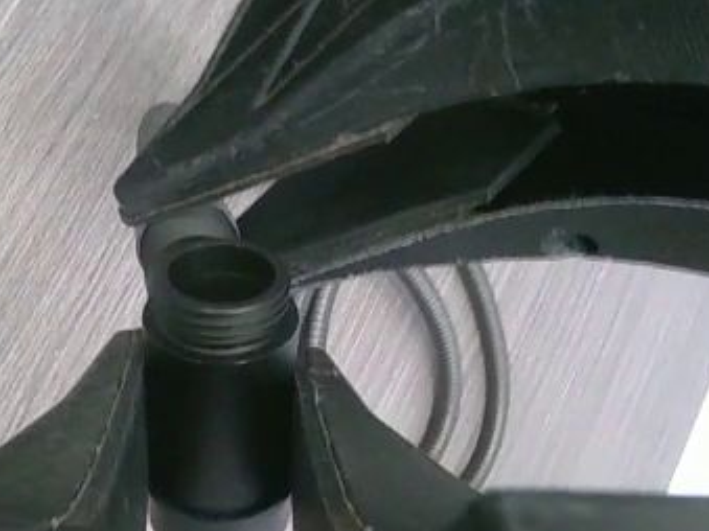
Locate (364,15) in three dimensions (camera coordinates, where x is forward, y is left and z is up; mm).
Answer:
(148, -2, 45)

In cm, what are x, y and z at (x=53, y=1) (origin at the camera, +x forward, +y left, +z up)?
(31.9, 12.2, 10.8)

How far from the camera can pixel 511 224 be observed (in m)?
0.147

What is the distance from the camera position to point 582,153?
5.66 inches

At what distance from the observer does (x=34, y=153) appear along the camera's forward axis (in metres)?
0.322

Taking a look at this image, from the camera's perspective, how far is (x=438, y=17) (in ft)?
0.385

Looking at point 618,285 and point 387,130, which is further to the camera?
point 618,285

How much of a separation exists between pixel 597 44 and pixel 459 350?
0.424 metres

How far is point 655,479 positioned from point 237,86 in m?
0.666

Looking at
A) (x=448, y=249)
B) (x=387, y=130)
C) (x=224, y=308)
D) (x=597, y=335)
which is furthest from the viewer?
(x=597, y=335)

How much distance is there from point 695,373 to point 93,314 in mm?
572

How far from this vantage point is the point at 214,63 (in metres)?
0.165

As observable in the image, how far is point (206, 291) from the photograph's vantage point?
12.5cm

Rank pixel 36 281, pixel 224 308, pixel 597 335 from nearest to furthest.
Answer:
1. pixel 224 308
2. pixel 36 281
3. pixel 597 335

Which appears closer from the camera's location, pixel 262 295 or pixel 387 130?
pixel 262 295

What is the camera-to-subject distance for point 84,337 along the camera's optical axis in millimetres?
349

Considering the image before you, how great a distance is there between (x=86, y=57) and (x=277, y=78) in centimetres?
21.4

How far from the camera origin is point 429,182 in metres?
0.156

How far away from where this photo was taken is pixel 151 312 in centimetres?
11.7

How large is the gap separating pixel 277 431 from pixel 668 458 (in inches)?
27.03

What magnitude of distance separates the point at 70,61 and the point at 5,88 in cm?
3.0

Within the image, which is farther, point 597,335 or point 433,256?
point 597,335

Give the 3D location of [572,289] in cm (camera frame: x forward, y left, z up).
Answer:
(60.2, -15.0, -1.7)
